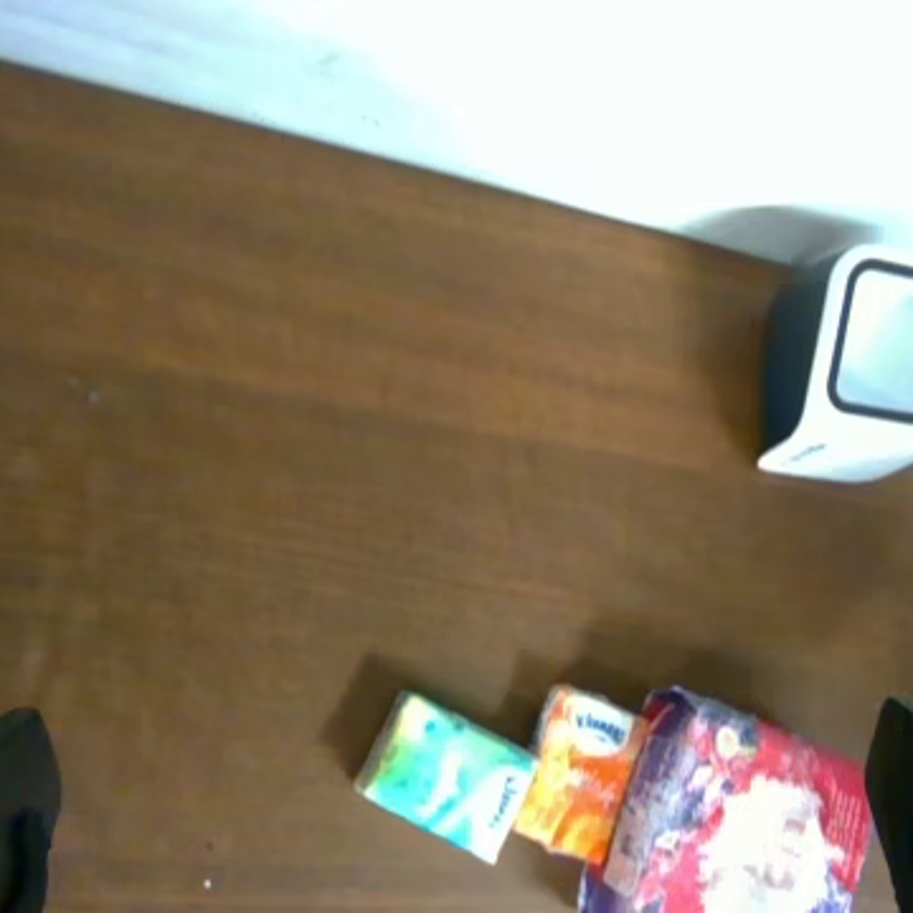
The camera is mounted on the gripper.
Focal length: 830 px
Give the orange pack's coordinates in the camera frame, in millimetres, with axes x right, y down, z forward.

(60, 148, 421)

